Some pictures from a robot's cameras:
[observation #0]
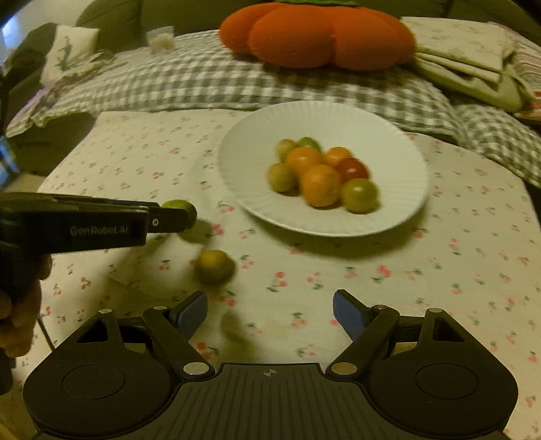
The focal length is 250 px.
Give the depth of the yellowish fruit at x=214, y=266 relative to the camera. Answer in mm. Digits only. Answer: 193
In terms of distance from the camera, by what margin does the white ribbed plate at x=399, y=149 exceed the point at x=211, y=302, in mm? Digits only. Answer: 50
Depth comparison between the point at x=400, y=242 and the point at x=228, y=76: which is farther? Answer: point at x=228, y=76
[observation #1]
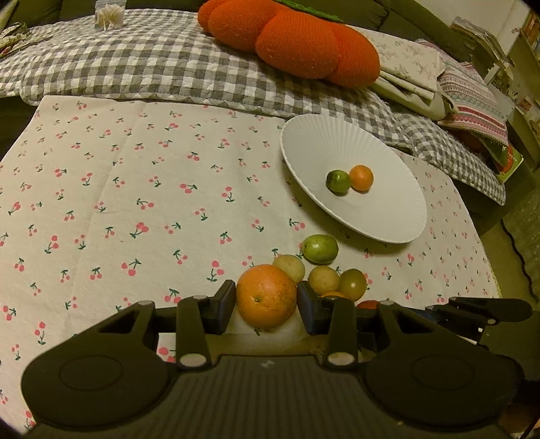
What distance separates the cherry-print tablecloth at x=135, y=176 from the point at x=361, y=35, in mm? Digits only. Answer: 460
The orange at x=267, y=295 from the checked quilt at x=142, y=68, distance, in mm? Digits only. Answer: 353
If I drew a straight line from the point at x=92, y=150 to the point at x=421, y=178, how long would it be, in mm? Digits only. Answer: 528
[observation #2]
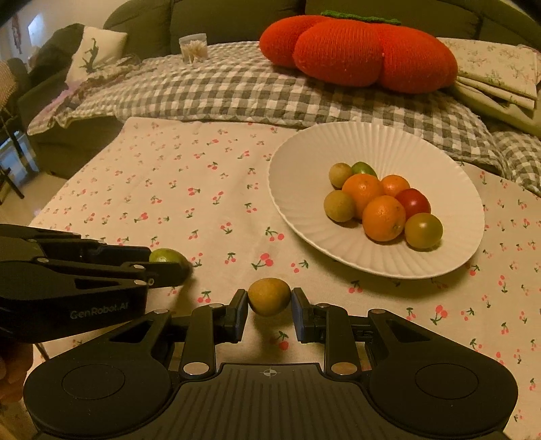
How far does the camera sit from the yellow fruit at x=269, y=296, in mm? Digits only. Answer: 131
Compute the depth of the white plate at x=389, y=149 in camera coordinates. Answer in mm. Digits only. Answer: 263
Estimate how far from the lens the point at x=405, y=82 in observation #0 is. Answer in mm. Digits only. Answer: 333
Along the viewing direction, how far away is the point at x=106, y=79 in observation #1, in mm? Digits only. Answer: 264
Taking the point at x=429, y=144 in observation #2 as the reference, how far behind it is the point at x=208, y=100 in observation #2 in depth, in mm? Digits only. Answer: 130
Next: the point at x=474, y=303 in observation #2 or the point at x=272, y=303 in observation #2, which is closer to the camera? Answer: point at x=272, y=303 in observation #2
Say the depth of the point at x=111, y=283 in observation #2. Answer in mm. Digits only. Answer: 105
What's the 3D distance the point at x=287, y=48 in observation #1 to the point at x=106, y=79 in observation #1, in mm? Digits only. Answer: 267
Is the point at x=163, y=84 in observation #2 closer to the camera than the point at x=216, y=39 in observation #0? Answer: Yes
